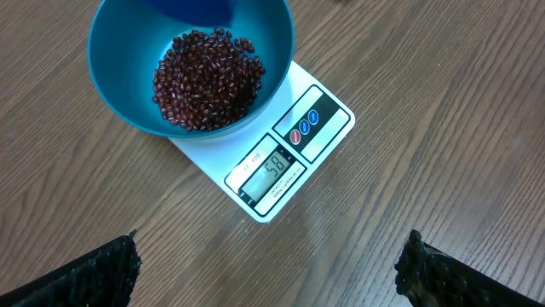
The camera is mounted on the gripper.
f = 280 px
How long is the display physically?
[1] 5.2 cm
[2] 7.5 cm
1
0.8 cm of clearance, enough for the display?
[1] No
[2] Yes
1
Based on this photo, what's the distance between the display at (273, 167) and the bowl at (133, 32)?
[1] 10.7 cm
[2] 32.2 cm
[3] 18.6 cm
3
